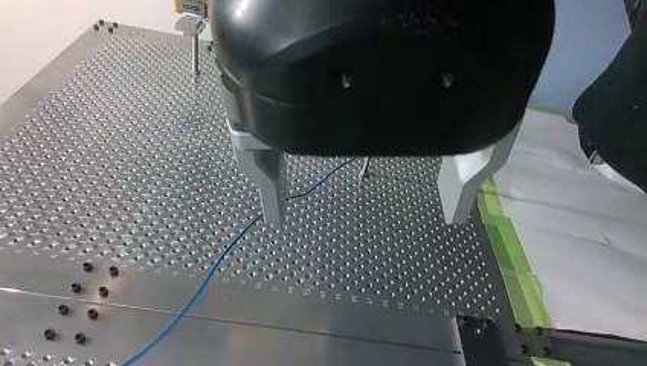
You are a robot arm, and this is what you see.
[request] So how far is pixel (251, 215) from pixel (170, 227)? [m]
[reply] Roughly 0.109 m.
[request] Depth of pixel (170, 227) from the viewer? [m]
[reply] 0.609 m from the camera.
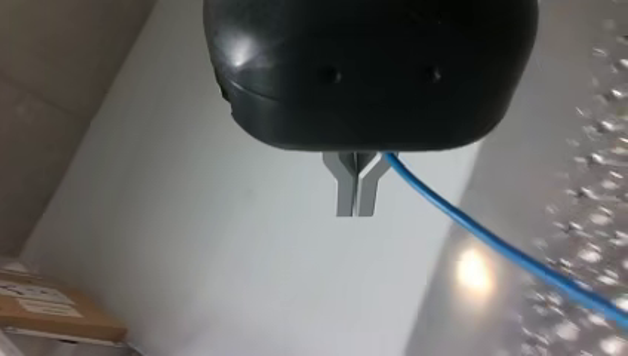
[request] So how far is pixel (421, 264) from pixel (333, 298)? [m]
[reply] Roughly 0.229 m.
[request] Depth of pixel (421, 264) from the viewer? [m]
[reply] 1.012 m from the camera.
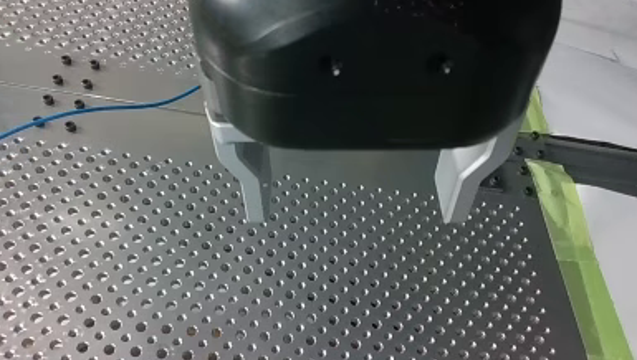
[request] So how far is pixel (210, 210) from pixel (584, 329)? [m]
[reply] Roughly 0.383 m.
[request] Depth of pixel (106, 32) from the viewer? [m]
[reply] 0.590 m from the camera.
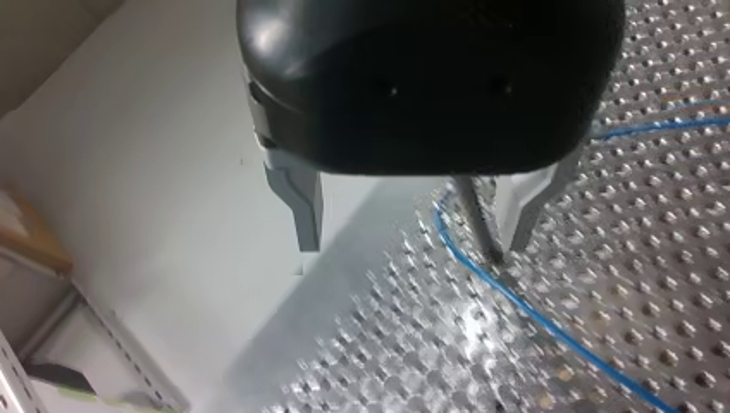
[request] So how far is pixel (426, 246) from pixel (226, 74)? [m]
[reply] Roughly 1.517 m.
[request] Depth of pixel (426, 246) from the viewer? [m]
[reply] 0.384 m from the camera.
